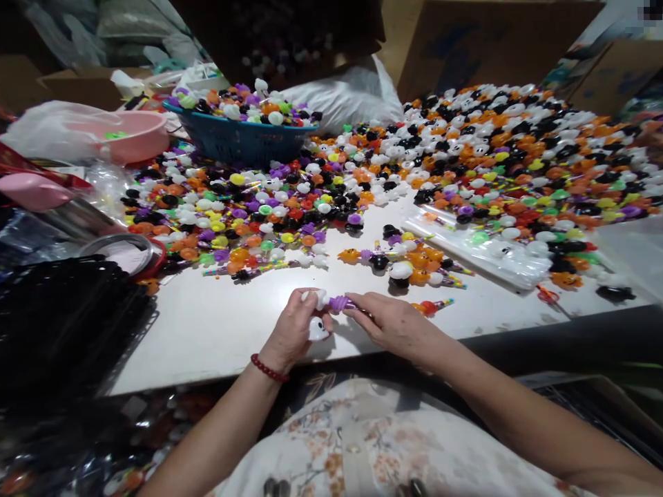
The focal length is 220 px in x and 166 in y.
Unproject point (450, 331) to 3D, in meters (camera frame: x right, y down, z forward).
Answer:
(0.211, 0.197, 0.399)

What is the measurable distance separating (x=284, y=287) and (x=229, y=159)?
457 mm

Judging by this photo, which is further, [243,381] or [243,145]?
[243,145]

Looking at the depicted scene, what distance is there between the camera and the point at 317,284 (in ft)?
1.462

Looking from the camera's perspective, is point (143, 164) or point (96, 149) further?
point (143, 164)

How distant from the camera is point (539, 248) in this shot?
479mm

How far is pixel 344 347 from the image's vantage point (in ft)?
1.200

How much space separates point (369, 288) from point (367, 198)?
0.346m

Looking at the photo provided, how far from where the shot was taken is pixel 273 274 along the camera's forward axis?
0.457 m

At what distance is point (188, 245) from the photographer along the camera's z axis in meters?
0.448

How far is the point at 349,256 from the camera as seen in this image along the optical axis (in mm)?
477

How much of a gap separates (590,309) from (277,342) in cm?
60.5

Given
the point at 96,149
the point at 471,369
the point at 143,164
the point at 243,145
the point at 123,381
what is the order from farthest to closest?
the point at 143,164, the point at 96,149, the point at 243,145, the point at 123,381, the point at 471,369

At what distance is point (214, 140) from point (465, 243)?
26.24 inches

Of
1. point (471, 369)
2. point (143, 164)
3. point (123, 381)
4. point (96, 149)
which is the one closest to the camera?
point (471, 369)

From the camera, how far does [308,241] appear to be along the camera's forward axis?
1.547 ft

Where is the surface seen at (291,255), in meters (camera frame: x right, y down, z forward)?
(-0.091, 0.021, 0.489)

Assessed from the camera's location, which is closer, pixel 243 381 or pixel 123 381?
pixel 243 381

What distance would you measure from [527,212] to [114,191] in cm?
101.2

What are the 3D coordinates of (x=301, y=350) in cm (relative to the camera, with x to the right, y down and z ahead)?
(-4.2, 18.9, 30.1)

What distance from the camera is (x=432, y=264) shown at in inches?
19.05

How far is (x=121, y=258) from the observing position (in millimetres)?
434

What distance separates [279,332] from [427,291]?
314 millimetres
